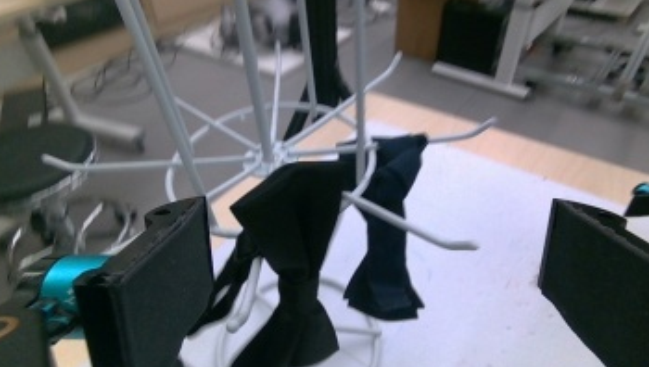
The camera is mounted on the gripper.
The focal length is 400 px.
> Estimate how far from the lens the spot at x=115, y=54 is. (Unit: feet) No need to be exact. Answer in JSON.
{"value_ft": 8}
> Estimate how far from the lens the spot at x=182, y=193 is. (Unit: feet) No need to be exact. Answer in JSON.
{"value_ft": 5}
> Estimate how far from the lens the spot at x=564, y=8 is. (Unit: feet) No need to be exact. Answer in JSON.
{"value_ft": 7}
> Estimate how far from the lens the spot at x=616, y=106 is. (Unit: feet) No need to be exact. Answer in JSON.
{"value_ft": 6}
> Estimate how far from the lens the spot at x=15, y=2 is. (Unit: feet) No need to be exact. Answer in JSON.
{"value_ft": 4}
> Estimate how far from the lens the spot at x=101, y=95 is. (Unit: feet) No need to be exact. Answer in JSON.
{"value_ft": 7}
